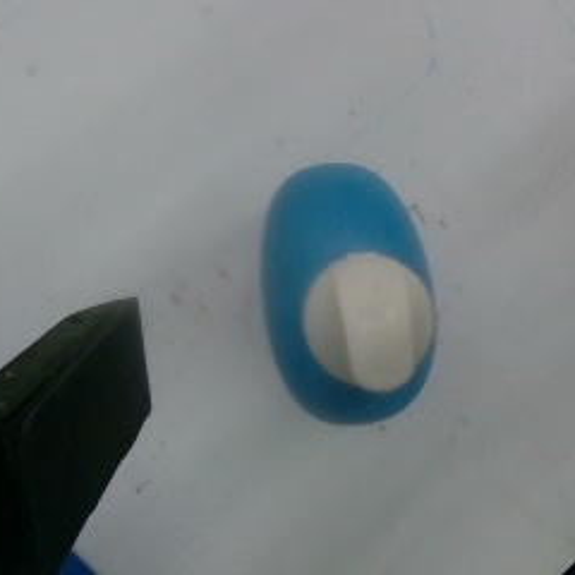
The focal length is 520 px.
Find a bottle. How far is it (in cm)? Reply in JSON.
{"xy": [350, 255], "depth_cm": 14.3}
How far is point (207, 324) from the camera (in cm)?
31.2
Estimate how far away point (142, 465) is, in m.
0.31
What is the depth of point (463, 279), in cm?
32.8
